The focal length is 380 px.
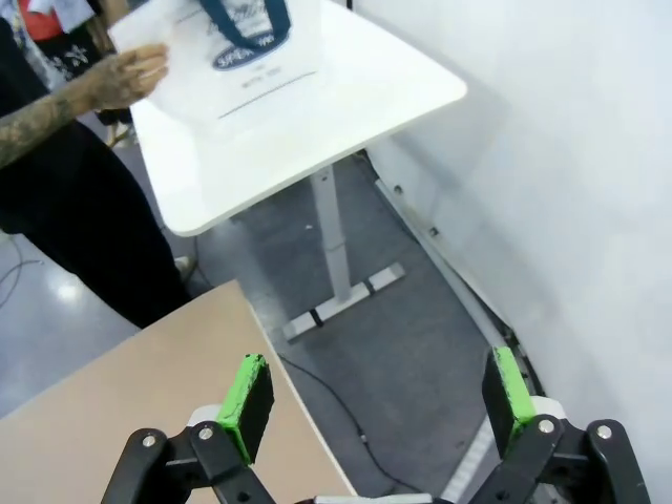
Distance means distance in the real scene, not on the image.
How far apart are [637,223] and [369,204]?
3.558ft

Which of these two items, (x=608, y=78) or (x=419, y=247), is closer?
(x=608, y=78)

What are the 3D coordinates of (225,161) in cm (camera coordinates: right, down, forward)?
(-16.6, -14.1, 51.6)

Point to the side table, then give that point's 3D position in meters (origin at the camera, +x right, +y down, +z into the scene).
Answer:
(314, 127), at (-0.040, -0.197, 0.544)

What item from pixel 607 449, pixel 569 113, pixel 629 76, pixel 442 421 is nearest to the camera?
pixel 607 449

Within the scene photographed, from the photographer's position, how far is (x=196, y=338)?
1.404ft

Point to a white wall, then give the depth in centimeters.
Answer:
(587, 156), 54.4 centimeters

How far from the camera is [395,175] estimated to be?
135.9 centimetres

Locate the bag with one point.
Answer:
[246,37]

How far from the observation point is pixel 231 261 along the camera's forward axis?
1.390 m

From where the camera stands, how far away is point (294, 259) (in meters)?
1.382

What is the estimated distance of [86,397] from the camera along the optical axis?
387 mm

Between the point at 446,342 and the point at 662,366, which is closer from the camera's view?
the point at 662,366

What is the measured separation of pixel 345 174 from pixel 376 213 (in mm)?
238

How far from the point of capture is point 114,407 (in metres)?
0.383

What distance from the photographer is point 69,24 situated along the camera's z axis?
96.2 centimetres

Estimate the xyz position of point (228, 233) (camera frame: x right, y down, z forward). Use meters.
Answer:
(-0.443, -0.103, 1.453)

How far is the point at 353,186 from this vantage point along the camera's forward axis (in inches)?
60.71

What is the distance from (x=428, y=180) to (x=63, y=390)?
1075 millimetres

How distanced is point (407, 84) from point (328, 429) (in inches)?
38.13
